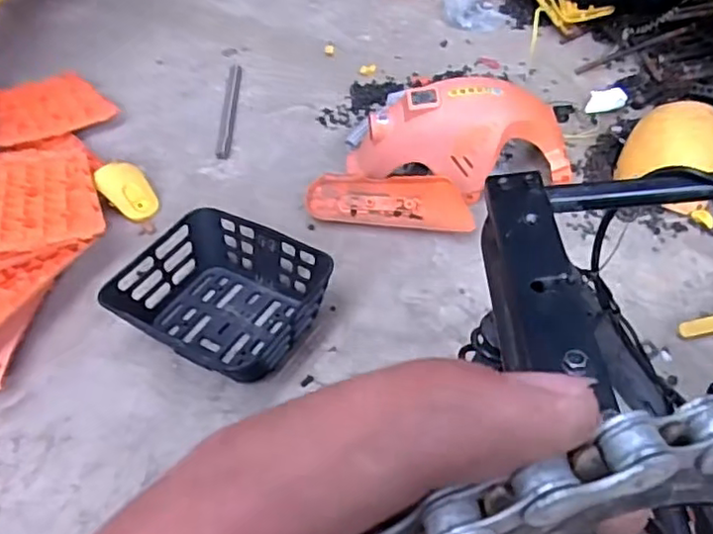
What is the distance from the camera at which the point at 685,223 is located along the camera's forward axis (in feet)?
3.798

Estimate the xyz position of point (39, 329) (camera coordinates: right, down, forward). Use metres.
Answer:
(-0.550, 0.109, 1.162)

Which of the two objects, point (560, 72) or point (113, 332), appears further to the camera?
point (560, 72)

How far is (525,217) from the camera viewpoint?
1.214 feet

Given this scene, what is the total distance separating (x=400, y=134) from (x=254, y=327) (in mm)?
444

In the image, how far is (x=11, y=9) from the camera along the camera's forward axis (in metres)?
2.079

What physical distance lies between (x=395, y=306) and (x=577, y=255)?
0.367m

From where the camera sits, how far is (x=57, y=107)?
1.614m

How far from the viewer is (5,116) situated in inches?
62.94

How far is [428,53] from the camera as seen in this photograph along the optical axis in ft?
5.398

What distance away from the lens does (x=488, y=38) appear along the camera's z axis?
1.658m

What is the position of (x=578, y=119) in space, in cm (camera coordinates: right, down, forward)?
(48.7, -32.5, 138.5)

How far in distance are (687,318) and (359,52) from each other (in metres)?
1.072

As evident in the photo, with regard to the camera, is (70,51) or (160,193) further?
(70,51)

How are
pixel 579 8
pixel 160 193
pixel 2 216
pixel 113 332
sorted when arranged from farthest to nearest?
pixel 579 8 > pixel 160 193 > pixel 2 216 > pixel 113 332

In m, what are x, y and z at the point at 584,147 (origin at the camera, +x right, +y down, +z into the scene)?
(0.482, -0.252, 1.335)

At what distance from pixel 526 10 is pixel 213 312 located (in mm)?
1191

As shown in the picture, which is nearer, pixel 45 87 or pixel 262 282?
pixel 262 282

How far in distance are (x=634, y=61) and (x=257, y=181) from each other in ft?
3.039

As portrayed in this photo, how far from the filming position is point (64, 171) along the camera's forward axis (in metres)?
1.379

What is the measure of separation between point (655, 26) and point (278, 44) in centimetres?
96.6

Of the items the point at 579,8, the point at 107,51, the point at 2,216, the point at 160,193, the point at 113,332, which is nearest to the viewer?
the point at 113,332

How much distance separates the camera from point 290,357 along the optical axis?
107.2cm
